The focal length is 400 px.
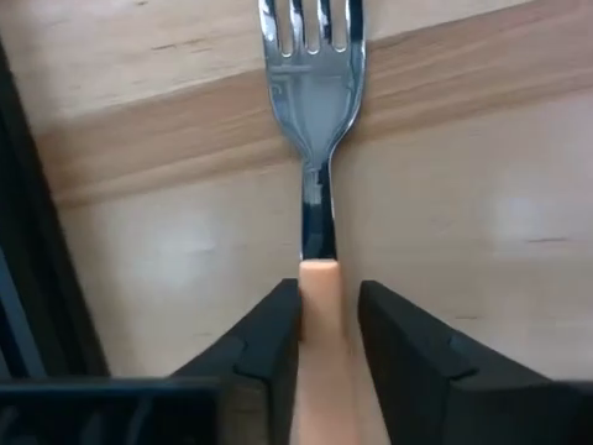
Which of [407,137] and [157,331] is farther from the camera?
[157,331]

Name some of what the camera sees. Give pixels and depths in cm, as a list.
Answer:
- orange-handled fork (316, 147): 9.4 cm
- orange handle (320, 297): 9.6 cm

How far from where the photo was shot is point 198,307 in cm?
11.5

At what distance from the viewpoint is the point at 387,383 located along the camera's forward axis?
85mm

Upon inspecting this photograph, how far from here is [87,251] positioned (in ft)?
0.388

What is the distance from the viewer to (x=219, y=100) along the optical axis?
0.099 m

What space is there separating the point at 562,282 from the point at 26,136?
0.474 feet

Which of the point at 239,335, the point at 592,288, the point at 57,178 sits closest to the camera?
the point at 239,335

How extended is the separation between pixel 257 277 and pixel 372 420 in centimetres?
5.2

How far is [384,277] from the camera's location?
10.2 centimetres

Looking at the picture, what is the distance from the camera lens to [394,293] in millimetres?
96

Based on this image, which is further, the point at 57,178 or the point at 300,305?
the point at 57,178

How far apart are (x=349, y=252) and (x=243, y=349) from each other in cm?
4.4

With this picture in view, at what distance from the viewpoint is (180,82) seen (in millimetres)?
100

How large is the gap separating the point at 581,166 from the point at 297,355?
7.5cm

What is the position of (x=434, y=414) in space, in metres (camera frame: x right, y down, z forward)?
(0.022, 0.031, 0.064)

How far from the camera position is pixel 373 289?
0.322ft

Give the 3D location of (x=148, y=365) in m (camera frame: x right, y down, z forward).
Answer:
(-0.046, 0.045, 0.124)
